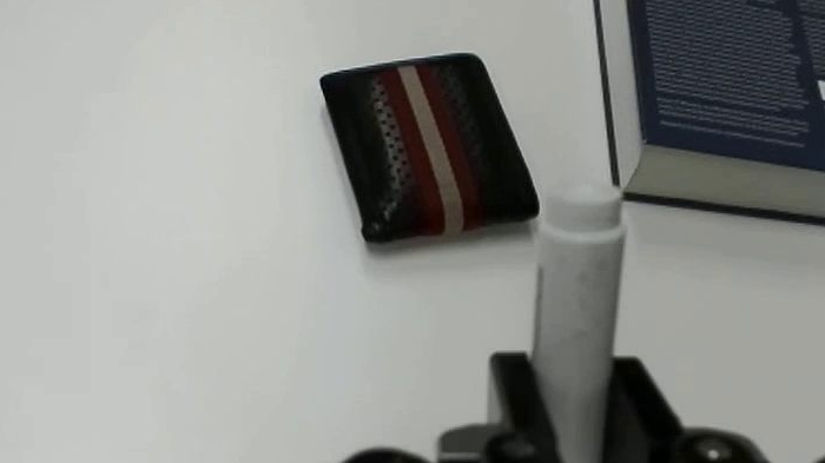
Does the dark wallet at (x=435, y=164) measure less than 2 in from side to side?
no
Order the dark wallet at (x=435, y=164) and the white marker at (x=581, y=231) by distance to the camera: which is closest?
The white marker, it seems.
